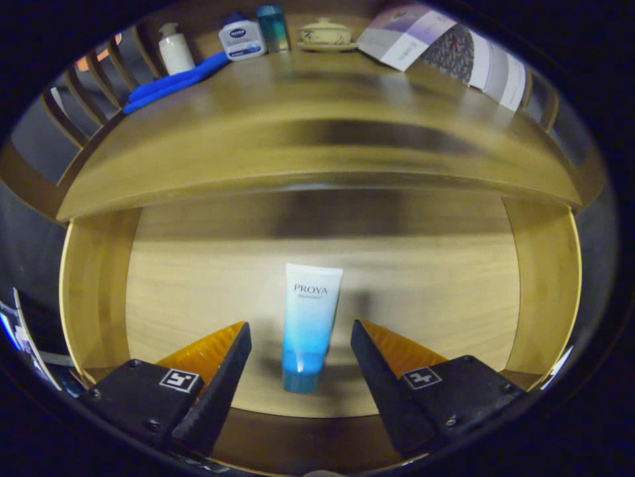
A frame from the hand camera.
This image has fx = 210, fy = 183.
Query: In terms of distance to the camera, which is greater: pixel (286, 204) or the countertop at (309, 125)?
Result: It's pixel (286, 204).
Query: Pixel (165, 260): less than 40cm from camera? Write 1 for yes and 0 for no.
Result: 1
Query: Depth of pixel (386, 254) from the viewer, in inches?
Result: About 7.0in from the camera.
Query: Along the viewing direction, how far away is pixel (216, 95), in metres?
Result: 0.126m from the camera.
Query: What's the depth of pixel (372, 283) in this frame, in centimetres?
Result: 16.9cm from the camera.
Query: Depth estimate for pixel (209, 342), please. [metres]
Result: I'd say 0.100m.
